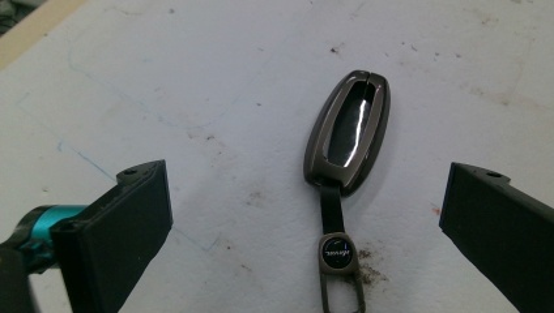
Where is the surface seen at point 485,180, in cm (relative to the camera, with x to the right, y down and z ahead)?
(5.9, 0.7, 7.9)

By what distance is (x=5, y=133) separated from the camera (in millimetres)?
224

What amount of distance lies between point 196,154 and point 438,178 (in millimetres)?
156

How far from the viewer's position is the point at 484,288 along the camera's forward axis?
14.4 centimetres

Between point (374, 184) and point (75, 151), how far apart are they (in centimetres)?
21.3

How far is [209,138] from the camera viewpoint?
0.657 ft

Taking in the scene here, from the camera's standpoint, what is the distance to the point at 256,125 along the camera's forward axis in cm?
20.1

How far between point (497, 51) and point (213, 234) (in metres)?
0.236

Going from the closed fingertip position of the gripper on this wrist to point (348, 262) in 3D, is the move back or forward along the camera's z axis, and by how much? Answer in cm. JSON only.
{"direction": "forward", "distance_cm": 3.6}

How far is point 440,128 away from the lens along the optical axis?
184 millimetres

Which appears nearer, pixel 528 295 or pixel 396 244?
pixel 528 295

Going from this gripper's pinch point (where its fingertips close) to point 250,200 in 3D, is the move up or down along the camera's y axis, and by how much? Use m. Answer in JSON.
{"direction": "down", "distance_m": 0.020}

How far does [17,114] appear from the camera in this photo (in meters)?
0.232

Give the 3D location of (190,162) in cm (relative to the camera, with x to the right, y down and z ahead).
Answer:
(-6.0, 0.4, 19.4)

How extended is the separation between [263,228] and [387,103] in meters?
0.111

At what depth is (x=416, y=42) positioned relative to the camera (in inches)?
8.51

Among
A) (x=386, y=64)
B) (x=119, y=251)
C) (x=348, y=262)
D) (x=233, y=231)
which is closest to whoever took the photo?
(x=119, y=251)

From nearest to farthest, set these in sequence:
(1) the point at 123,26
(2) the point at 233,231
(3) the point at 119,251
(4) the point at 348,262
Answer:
(3) the point at 119,251 → (4) the point at 348,262 → (2) the point at 233,231 → (1) the point at 123,26

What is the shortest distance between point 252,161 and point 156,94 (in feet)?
0.331

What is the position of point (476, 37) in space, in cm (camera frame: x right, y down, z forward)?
(15.0, -9.0, 21.2)

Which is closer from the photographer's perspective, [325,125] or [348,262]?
[348,262]

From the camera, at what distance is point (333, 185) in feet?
0.528

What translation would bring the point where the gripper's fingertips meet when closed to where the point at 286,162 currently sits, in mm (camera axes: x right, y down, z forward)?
(-3, -4, 73)

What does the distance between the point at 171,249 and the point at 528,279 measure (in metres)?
0.163

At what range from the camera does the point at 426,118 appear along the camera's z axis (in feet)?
0.618

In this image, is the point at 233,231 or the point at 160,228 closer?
the point at 160,228

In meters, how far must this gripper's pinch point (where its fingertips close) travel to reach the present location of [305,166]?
0.058
